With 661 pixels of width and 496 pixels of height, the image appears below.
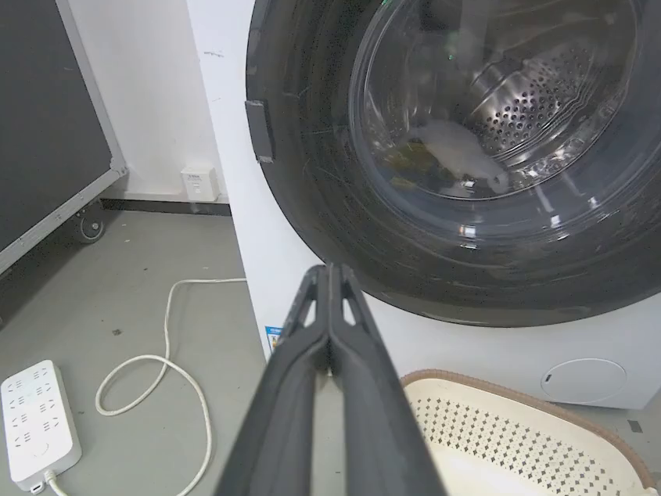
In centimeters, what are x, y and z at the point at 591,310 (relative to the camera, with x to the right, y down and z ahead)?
(28.7, 7.0, 41.0)

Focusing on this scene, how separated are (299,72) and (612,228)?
0.345m

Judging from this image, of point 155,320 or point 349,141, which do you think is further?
point 155,320

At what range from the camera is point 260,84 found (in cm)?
36.1

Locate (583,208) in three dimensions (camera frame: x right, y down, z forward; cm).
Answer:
(26.5, -4.1, 39.4)

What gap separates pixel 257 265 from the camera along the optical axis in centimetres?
53.6

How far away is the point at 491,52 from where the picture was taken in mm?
359

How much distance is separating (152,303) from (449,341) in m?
0.684

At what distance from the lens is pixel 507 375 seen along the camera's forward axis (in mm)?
576

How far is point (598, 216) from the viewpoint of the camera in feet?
1.255

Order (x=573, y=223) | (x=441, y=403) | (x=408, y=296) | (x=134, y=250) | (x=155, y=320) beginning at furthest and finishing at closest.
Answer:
(x=134, y=250)
(x=155, y=320)
(x=441, y=403)
(x=408, y=296)
(x=573, y=223)

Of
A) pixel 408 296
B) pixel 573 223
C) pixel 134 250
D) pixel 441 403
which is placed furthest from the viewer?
pixel 134 250

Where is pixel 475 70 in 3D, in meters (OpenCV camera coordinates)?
(0.143, -0.175, 0.373)

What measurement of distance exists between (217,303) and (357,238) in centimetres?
53.8

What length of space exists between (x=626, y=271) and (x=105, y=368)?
861 mm

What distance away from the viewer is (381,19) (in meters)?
0.344

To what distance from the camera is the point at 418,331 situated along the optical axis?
0.554 metres

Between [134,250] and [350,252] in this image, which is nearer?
[350,252]

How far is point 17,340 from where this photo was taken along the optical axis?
825 mm

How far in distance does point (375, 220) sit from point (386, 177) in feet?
0.168

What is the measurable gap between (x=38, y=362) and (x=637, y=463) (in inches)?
39.76

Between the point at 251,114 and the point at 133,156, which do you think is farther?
the point at 133,156

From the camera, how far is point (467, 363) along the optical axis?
57.6cm
